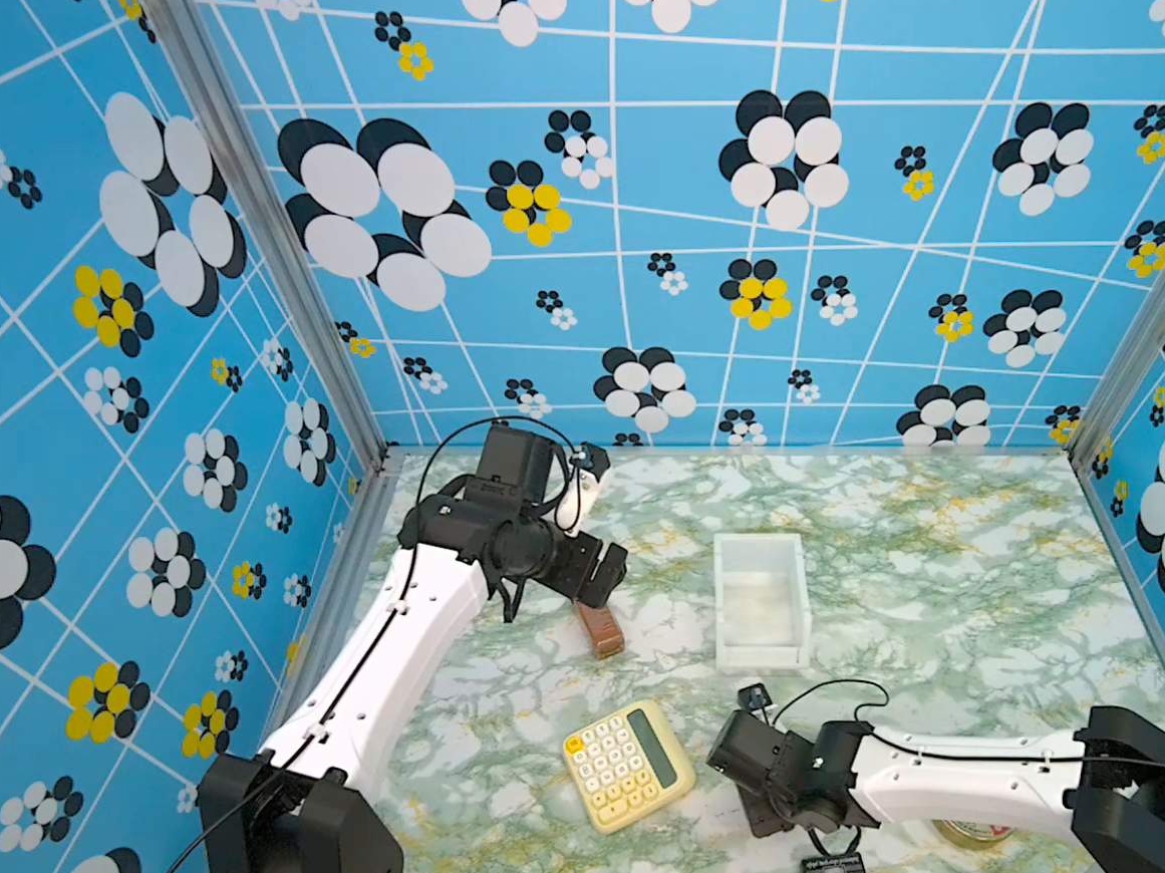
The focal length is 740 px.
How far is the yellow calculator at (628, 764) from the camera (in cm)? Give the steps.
Opposite edges: (605, 718), (652, 811)
Real size ≈ 12.2 cm
Apparent size = √((652 − 605)² + (811 − 718)²) = 104 px
Depth = focal length × real size / apparent size = 740 × 12.2 / 104 = 86.8 cm
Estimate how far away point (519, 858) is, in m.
0.830
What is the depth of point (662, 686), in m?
0.961
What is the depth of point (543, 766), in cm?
89.7
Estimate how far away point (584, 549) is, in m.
0.723
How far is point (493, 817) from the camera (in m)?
0.859
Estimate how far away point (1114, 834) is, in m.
0.435
